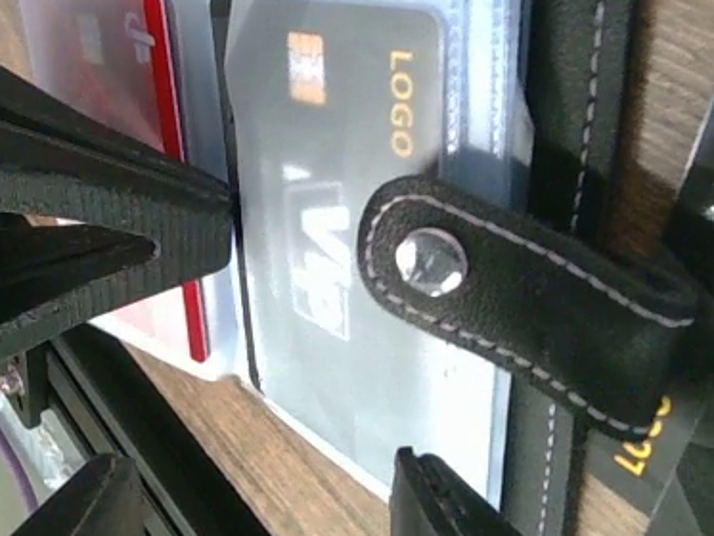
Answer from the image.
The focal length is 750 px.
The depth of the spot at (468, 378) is 12cm.
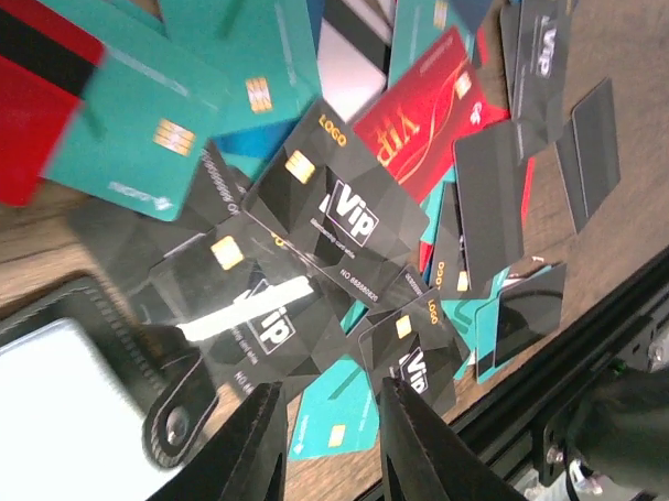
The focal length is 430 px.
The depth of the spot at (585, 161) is 31cm.
